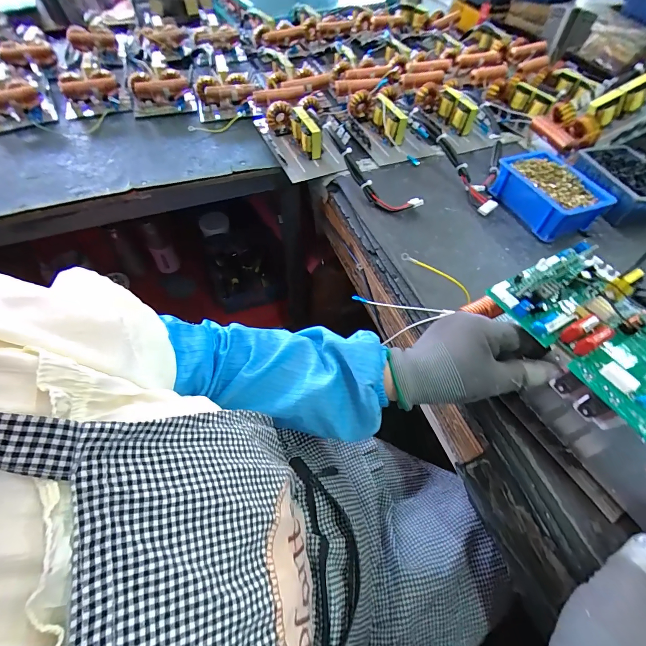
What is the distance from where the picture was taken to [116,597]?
142mm

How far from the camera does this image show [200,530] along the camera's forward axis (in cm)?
17.6

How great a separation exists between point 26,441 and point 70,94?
85.4 centimetres

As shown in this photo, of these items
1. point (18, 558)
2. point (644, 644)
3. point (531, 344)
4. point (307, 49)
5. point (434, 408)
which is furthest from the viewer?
point (307, 49)

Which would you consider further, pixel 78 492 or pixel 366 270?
pixel 366 270

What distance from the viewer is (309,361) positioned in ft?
1.049

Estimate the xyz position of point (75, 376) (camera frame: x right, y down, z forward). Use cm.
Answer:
(-12.4, 2.7, 17.0)

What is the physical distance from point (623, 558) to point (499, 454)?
10.5 cm

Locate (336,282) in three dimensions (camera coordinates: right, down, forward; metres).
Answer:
(0.035, -0.108, 0.903)

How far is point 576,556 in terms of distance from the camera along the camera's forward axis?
0.927 ft

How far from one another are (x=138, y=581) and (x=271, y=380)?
0.180 metres

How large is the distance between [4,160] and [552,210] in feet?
3.088

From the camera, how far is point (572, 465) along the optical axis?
0.320m

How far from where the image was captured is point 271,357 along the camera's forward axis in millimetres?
320

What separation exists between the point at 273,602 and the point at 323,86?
0.784m

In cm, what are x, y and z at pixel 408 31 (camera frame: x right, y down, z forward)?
(25.6, -87.0, 100.8)

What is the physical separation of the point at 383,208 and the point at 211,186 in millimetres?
297

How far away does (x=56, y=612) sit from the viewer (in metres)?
0.135

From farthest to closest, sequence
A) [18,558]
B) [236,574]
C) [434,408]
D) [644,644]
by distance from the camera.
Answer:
[434,408] > [644,644] > [236,574] > [18,558]

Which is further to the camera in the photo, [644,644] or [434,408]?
[434,408]

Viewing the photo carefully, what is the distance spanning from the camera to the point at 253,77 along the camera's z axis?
0.755 meters

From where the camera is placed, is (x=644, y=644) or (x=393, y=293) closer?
(x=644, y=644)

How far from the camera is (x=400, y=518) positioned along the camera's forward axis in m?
0.438
